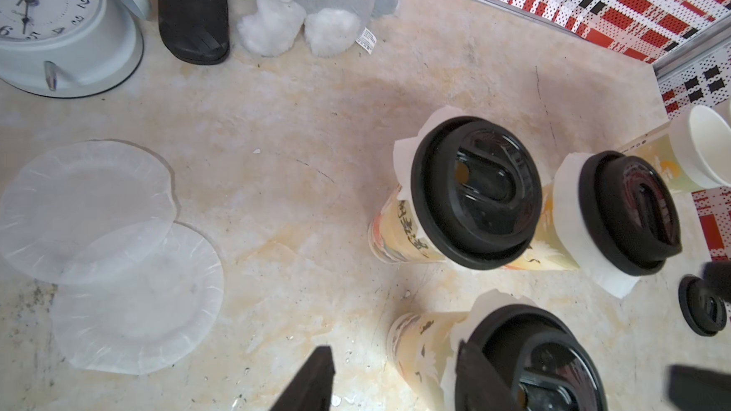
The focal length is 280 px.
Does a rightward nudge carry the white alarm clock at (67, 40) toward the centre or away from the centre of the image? toward the centre
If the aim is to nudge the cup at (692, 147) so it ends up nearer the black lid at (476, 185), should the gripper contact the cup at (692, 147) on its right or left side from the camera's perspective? right
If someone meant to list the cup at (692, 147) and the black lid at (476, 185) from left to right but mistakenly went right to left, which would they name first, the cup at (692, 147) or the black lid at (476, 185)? the cup
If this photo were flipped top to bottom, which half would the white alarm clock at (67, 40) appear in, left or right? left
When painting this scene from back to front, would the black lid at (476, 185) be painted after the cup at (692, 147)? yes
